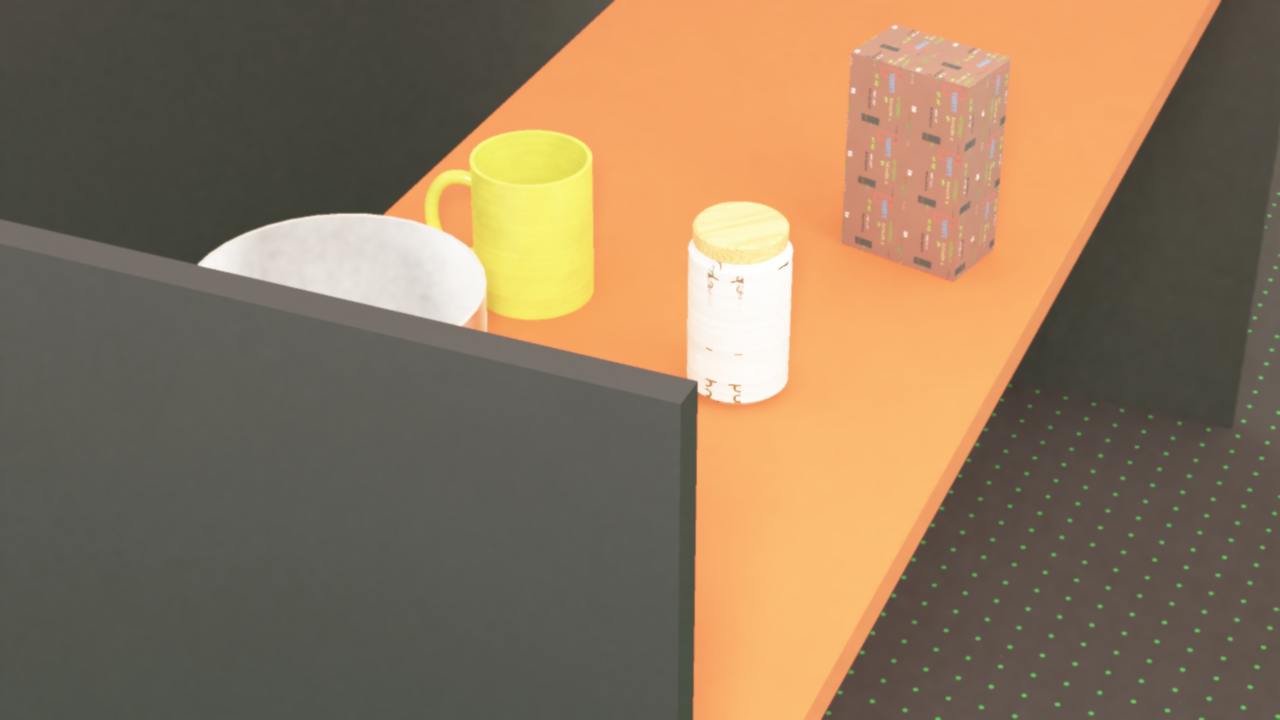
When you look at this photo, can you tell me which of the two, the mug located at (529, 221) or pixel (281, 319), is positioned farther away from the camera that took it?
The mug located at (529, 221)
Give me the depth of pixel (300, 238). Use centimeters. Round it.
Approximately 166 cm
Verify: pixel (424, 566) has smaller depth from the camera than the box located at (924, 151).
Yep
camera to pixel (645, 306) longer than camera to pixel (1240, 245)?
Nope
